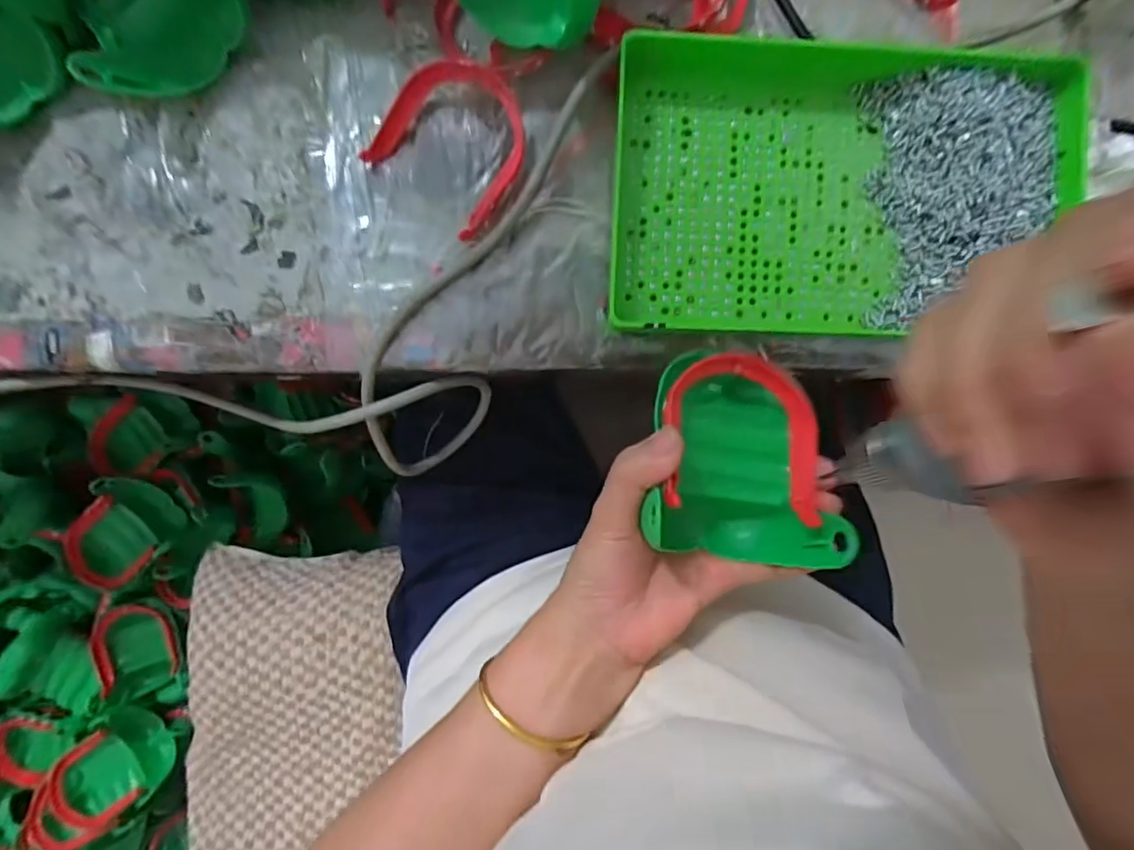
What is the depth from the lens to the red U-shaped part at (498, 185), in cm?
29.0
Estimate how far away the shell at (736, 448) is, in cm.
25.2
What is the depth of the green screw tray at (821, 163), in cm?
29.6
